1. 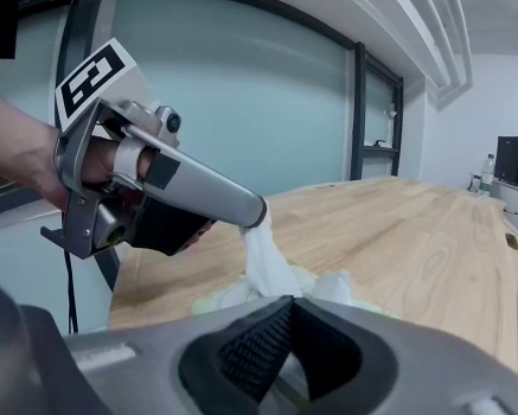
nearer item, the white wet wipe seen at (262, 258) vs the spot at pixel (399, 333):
The spot at pixel (399, 333)
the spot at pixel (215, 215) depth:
11.5 centimetres
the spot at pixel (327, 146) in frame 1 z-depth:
124.2 centimetres
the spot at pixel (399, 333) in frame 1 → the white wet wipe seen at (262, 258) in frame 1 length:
9.7 centimetres
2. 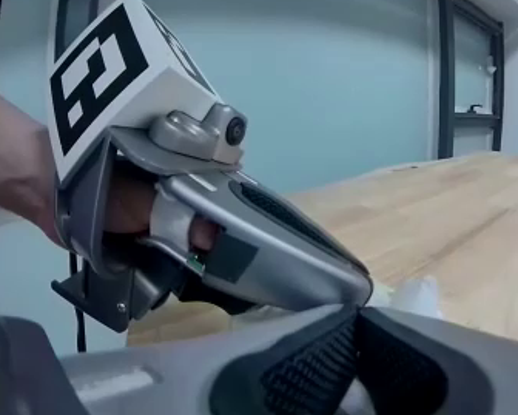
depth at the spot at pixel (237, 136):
14.7 centimetres
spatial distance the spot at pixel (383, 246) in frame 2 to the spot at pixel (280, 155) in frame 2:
74.1 centimetres
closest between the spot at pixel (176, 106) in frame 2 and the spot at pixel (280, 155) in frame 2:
The spot at pixel (176, 106) in frame 2
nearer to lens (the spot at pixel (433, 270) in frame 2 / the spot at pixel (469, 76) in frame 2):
The spot at pixel (433, 270) in frame 2
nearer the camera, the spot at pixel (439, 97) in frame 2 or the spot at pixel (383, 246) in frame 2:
The spot at pixel (383, 246) in frame 2
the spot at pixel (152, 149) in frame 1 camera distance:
10.5 centimetres
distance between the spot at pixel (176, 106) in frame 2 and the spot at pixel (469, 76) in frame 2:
203.4 centimetres
